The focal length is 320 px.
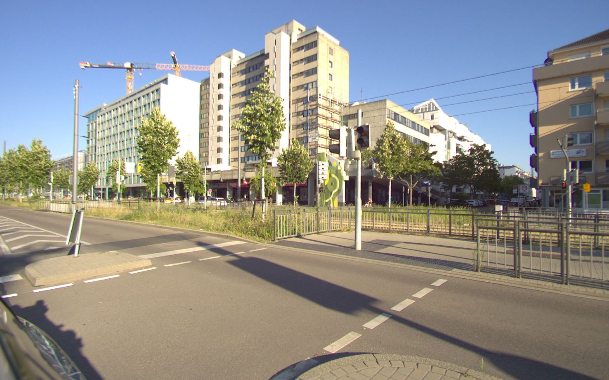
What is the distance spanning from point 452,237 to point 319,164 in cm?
3033

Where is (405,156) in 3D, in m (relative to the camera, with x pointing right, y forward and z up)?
(7.31, 21.89, 2.20)

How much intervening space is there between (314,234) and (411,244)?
322 cm

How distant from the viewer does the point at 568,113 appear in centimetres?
3206

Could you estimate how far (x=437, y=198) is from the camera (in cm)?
6504

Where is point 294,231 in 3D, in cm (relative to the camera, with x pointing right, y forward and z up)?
(-16, 1053, -138)

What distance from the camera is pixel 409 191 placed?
43478 mm

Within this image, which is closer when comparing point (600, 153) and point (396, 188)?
point (600, 153)

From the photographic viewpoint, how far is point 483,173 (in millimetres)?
70495

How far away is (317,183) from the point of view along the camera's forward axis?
48615 mm

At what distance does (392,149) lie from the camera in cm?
2235

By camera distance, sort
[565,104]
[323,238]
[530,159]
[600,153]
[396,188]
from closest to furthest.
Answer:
[323,238], [600,153], [565,104], [530,159], [396,188]

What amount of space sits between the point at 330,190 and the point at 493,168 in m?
44.8

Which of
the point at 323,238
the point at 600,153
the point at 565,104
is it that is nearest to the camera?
the point at 323,238

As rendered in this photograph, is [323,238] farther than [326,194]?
No

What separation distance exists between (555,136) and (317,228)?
34228mm

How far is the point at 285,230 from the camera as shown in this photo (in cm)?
1058

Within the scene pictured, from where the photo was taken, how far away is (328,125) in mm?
67849

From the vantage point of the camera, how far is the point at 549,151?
1298 inches

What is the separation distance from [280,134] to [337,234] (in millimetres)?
4482

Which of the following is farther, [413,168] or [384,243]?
[413,168]

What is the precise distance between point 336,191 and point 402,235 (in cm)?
3463

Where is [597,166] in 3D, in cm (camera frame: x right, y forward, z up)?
(2878, 3056, 215)
